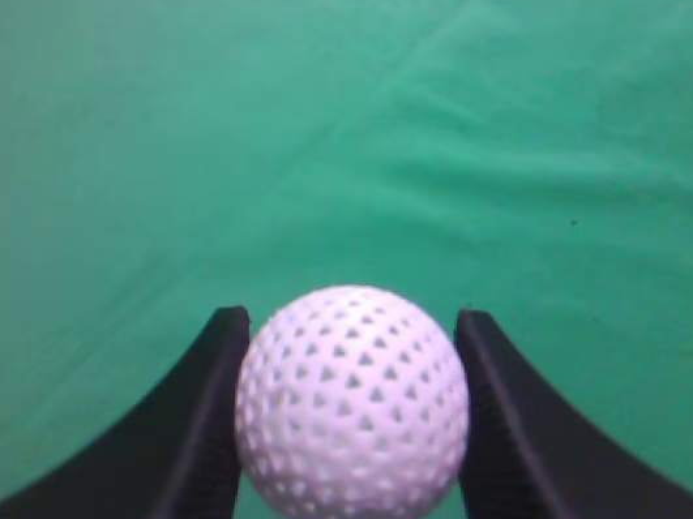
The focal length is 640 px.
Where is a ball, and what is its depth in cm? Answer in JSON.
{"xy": [351, 419], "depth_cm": 8.6}
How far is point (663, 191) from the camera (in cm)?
28.4
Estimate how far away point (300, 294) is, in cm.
26.7
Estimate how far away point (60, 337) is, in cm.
25.9
